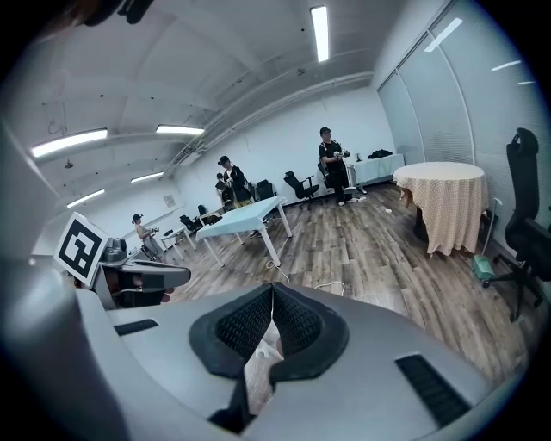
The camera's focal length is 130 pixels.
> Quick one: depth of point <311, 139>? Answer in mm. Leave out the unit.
3062
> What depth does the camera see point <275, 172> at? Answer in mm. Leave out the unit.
3709
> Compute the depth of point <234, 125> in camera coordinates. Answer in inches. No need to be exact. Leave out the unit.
119
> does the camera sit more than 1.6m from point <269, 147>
yes
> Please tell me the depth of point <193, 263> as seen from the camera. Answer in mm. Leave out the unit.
2645
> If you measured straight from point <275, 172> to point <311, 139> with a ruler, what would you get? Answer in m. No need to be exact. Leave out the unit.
1.35
